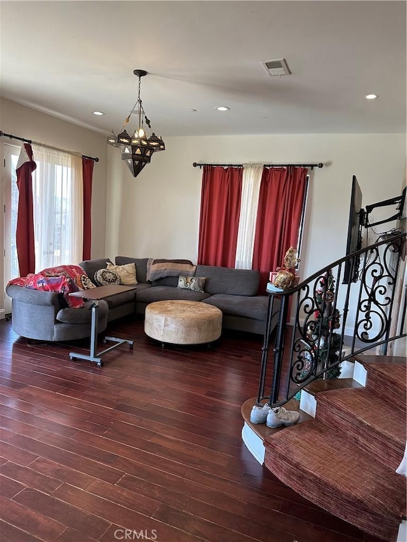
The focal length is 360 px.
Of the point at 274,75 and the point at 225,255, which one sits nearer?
the point at 274,75

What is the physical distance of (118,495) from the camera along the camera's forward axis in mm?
2047

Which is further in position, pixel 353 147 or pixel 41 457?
pixel 353 147

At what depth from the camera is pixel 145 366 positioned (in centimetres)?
384

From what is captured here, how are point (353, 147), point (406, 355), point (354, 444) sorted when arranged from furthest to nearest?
1. point (353, 147)
2. point (406, 355)
3. point (354, 444)

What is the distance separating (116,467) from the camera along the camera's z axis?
89.5 inches

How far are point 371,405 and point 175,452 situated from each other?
1.34 metres

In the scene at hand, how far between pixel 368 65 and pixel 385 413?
8.98 ft

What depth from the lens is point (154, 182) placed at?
258 inches

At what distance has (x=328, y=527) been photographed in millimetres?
1922

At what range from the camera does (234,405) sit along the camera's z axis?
10.3 feet

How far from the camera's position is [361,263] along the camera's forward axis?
538cm

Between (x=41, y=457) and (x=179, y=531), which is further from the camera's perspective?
(x=41, y=457)

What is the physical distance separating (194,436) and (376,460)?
3.96ft

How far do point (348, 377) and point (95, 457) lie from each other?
6.62ft

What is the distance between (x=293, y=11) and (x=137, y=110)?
9.38 feet

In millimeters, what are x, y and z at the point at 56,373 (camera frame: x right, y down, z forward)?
(-1431, 995, 3529)

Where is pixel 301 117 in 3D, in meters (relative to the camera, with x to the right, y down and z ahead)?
(1.26, -1.98, 4.67)

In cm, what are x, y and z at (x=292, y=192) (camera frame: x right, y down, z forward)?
(137, -120, 559)

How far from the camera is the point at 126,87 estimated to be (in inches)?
155

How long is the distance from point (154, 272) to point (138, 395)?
2969mm

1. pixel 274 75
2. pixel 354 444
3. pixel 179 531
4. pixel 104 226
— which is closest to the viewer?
pixel 179 531

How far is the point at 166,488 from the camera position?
2.13 m
